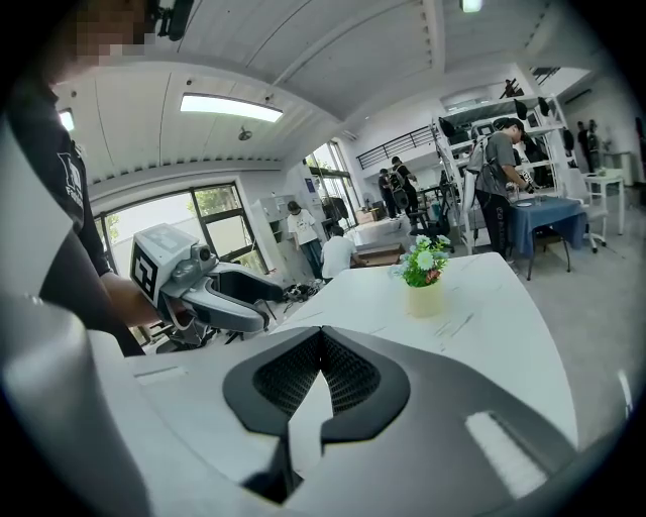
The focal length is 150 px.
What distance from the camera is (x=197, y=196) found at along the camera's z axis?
2279 millimetres

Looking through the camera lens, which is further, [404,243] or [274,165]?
[274,165]

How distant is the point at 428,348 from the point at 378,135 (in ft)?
25.21

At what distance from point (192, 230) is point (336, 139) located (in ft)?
19.22

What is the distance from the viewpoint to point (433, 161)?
5621mm

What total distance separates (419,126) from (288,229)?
22.837 ft

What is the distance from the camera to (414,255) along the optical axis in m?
0.31

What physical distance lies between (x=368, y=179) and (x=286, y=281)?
5.22 meters

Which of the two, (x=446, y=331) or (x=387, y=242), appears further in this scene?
(x=387, y=242)

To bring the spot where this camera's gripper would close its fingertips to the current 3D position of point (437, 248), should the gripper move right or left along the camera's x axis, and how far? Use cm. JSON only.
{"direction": "right", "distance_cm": 27.8}

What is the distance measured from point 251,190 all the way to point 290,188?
1.11 m

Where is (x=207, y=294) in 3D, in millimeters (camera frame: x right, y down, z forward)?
(-131, 47, 142)

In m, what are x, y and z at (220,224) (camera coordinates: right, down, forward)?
(-2.069, -0.551, 2.637)

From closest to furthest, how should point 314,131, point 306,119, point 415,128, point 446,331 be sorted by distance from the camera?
point 446,331
point 306,119
point 314,131
point 415,128

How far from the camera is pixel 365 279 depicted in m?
0.63

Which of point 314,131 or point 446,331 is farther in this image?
point 314,131

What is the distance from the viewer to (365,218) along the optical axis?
5714mm

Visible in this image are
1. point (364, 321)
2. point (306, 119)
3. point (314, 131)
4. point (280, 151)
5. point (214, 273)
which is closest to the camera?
point (214, 273)

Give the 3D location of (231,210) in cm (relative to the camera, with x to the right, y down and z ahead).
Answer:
(-193.2, -86.8, 279.4)

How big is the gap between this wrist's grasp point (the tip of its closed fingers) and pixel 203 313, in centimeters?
13.0

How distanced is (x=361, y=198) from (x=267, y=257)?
425.5 cm

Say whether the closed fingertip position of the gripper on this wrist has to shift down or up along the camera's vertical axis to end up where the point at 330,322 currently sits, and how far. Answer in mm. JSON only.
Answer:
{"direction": "down", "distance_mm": 160}

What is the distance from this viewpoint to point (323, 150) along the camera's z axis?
200.84 inches

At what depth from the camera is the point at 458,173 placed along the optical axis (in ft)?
4.63

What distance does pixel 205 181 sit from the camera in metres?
2.25

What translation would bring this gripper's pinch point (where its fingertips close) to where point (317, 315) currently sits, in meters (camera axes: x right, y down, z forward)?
(-0.019, 0.162, 0.388)

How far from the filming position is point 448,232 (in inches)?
73.12
